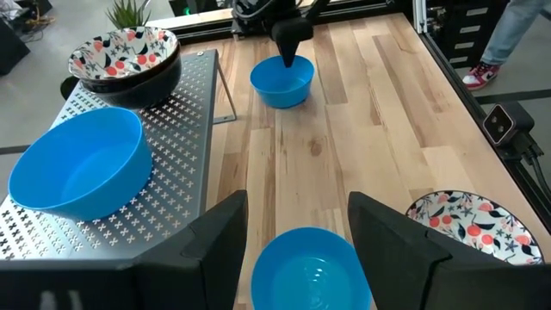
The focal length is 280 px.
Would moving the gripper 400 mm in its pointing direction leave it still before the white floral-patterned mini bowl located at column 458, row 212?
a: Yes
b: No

b: No

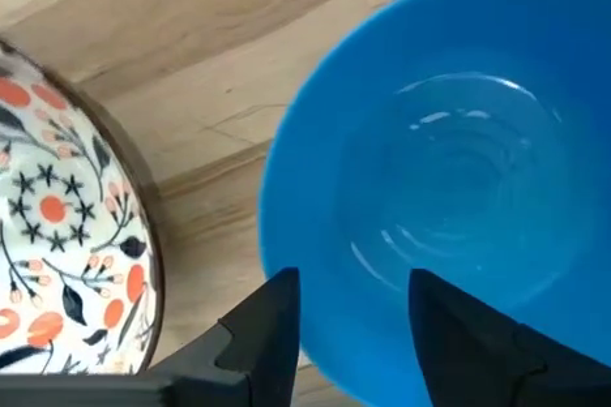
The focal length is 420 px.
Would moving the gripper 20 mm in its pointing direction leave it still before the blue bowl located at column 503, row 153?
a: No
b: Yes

b: Yes

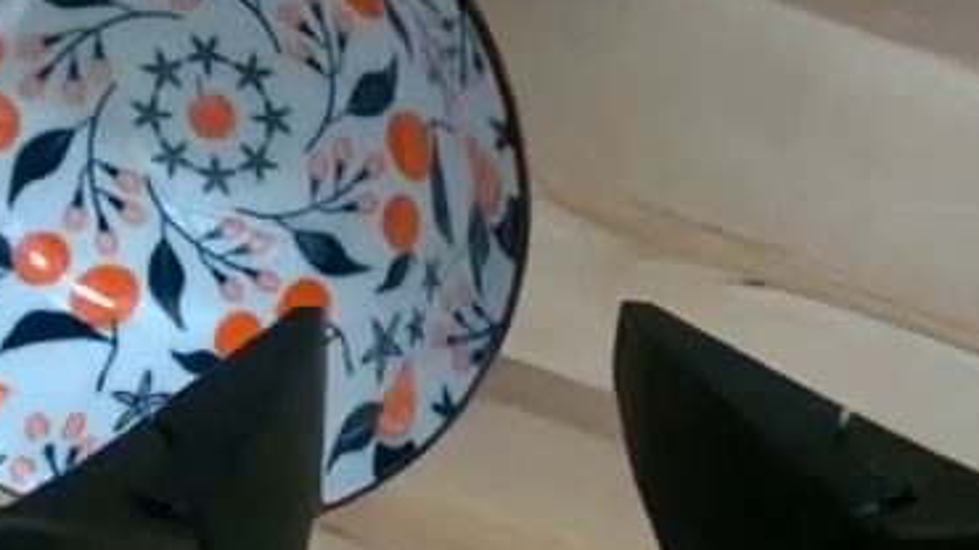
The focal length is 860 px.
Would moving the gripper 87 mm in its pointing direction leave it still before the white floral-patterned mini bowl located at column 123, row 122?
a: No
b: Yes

a: No

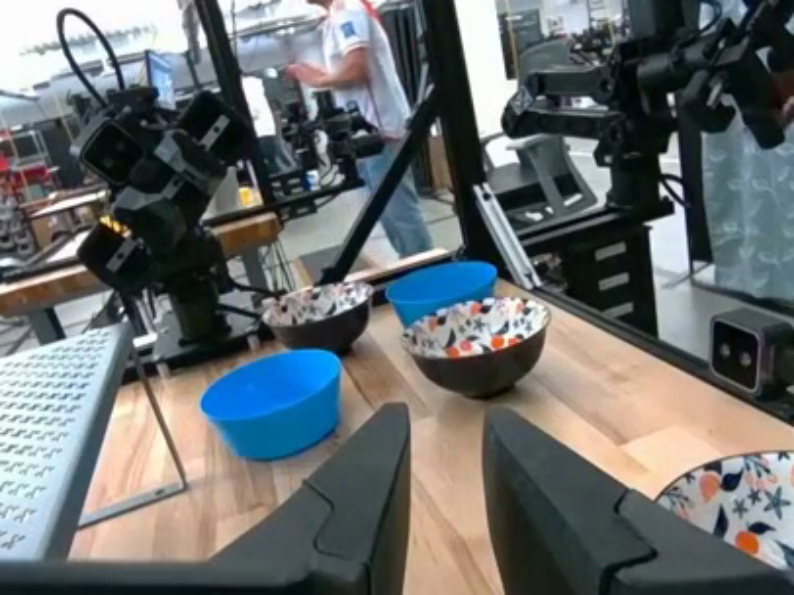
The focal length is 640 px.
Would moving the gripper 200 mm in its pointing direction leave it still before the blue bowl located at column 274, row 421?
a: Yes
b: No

a: Yes

